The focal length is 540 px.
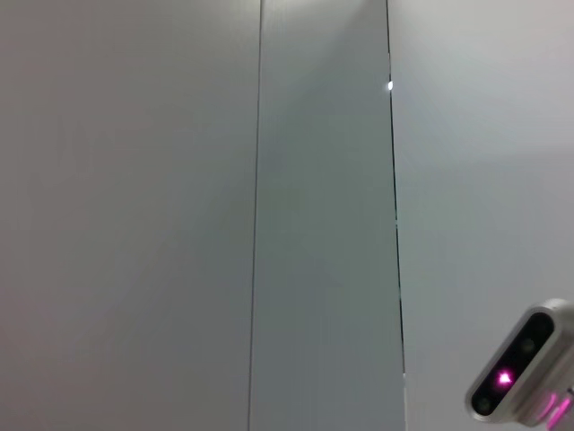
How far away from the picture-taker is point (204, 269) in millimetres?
541

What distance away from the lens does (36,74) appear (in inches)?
16.48

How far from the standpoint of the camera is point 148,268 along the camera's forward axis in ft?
1.587

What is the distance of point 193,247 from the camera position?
0.534 meters

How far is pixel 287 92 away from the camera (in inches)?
28.41

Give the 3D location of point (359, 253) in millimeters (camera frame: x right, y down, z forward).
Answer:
(118, 54, 826)

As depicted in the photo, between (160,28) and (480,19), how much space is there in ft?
2.028

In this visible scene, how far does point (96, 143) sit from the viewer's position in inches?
17.94

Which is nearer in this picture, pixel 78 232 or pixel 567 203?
pixel 78 232

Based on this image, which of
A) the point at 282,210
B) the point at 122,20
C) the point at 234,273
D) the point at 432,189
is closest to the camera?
the point at 122,20

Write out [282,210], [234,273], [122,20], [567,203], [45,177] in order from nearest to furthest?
1. [45,177]
2. [122,20]
3. [234,273]
4. [282,210]
5. [567,203]

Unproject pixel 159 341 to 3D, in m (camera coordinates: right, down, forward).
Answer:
(-0.107, 0.109, 0.482)

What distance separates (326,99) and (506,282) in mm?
383

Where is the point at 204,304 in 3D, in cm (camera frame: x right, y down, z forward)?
(-7.5, 8.5, 53.6)

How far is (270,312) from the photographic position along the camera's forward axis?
0.623 m

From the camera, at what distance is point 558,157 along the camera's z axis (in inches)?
31.79

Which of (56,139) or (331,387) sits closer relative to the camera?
(56,139)

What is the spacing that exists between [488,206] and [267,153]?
0.397 meters

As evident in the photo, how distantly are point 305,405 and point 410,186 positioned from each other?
17.92 inches

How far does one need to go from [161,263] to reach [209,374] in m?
0.121

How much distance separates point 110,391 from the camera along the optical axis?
1.428ft

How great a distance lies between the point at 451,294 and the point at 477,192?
16.8 centimetres

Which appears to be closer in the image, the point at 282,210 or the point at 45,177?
the point at 45,177
